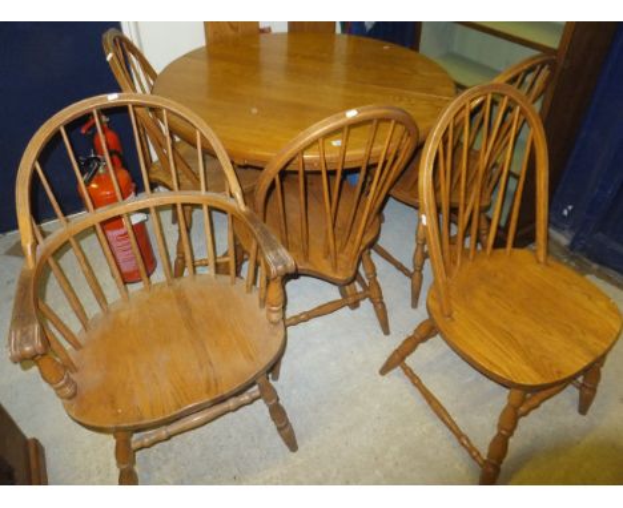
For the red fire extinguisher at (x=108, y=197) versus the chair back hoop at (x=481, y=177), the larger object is the chair back hoop.
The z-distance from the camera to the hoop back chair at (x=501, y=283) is 1.48m.
